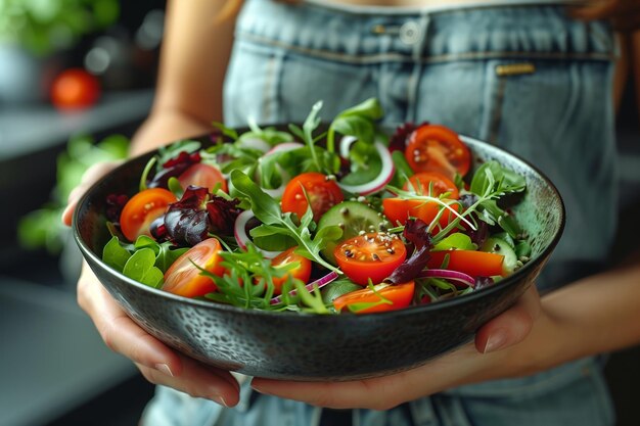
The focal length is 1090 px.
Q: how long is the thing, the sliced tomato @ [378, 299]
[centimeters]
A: 4.1 centimetres
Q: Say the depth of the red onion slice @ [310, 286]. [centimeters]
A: 57.7 centimetres
